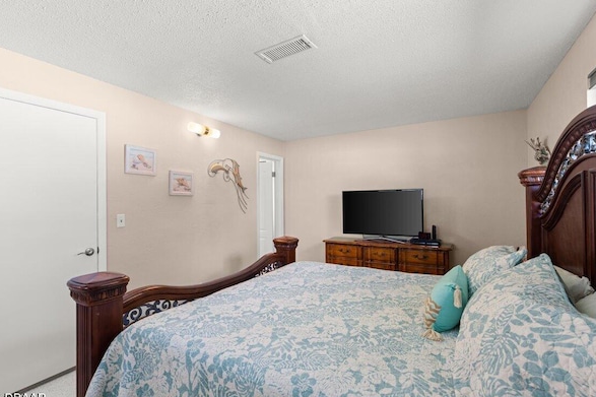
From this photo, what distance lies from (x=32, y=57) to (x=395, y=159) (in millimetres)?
3987

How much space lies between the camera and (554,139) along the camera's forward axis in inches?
100.0

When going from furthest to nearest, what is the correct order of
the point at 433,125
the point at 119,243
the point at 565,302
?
1. the point at 433,125
2. the point at 119,243
3. the point at 565,302

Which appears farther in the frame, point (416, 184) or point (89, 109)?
point (416, 184)

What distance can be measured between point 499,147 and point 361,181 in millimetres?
1722

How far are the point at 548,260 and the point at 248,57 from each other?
2.14m

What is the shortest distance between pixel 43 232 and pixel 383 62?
2.92 meters

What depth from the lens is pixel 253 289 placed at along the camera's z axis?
6.13ft

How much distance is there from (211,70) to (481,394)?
2.52 m

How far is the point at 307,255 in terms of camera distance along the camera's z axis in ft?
15.9

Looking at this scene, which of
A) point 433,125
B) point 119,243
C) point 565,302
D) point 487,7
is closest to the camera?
point 565,302

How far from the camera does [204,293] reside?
5.98 feet

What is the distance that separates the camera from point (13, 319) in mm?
2008

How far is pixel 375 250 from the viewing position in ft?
12.6

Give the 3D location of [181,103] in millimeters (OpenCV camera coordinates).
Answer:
(-1267, -1032, 3104)

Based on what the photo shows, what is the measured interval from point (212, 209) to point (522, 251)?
3.09 m

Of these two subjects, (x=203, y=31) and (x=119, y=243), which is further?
(x=119, y=243)

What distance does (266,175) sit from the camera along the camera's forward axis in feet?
16.8

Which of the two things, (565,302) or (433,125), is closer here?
(565,302)

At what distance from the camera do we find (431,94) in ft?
9.80

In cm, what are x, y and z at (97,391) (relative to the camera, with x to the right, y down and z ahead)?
(-86, 83, 122)

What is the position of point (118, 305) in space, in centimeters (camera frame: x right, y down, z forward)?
(-83, 49, 131)

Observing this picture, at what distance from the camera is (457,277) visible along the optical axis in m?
1.48
